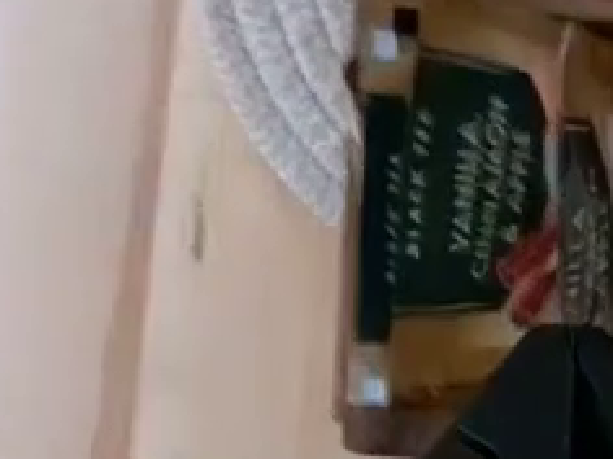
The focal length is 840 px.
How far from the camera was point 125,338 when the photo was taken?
23.8 cm

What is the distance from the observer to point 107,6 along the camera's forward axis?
231mm

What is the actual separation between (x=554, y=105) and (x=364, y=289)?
0.046 metres

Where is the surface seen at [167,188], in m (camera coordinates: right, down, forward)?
(-0.034, -0.011, 0.231)

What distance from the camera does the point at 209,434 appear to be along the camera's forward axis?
0.234 metres

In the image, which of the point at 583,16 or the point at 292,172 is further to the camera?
the point at 292,172

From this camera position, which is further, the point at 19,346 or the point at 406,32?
the point at 19,346

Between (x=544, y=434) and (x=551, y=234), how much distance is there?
7.6 centimetres

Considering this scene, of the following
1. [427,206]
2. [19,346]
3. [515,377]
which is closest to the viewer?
[515,377]

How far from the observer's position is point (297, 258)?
0.736ft

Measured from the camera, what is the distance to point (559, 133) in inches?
5.60

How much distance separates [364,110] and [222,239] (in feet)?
0.316

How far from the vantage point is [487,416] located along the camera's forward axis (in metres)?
0.076

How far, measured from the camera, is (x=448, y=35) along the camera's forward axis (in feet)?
0.457

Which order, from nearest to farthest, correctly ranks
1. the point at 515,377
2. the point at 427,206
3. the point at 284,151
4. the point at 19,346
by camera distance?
the point at 515,377
the point at 427,206
the point at 284,151
the point at 19,346

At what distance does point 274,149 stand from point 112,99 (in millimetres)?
46

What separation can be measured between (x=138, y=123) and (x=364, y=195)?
0.354ft

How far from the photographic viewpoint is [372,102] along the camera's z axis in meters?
0.140

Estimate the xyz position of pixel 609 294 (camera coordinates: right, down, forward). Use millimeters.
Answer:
(56, 12, 149)

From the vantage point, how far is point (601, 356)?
90 millimetres

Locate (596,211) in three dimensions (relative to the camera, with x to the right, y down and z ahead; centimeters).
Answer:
(5.2, -0.3, 14.7)

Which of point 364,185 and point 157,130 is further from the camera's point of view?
point 157,130

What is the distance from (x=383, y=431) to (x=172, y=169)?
111 mm
